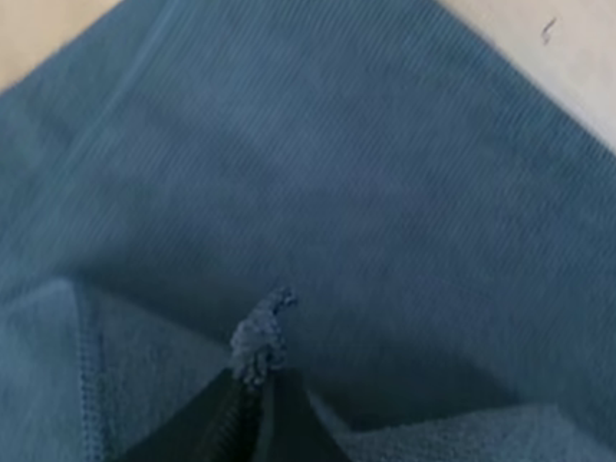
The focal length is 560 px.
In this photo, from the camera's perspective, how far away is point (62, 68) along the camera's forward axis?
20.5 centimetres

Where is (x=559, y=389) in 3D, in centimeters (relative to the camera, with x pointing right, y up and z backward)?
(8.8, -5.5, -19.2)

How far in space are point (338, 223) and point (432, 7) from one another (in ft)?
0.272

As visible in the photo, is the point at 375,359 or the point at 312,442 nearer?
the point at 312,442

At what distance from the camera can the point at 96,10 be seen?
0.209 m

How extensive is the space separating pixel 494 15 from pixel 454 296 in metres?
0.106

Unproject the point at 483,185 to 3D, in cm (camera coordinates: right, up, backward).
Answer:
(6.2, 1.6, -19.8)

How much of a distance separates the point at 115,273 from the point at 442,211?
117mm

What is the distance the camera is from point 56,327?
0.194 metres

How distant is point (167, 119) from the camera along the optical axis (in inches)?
7.92

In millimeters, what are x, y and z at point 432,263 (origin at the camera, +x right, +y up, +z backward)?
(44, -11, -196)

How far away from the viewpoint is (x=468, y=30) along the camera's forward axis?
19.9 cm

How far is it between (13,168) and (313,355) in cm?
12.5

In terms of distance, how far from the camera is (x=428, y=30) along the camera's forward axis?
0.650ft

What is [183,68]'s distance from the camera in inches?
7.97

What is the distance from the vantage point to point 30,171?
0.201 m

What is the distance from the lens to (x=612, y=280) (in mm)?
195

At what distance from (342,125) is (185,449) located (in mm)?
142

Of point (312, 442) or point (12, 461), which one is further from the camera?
point (12, 461)

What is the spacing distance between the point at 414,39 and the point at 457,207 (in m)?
0.061
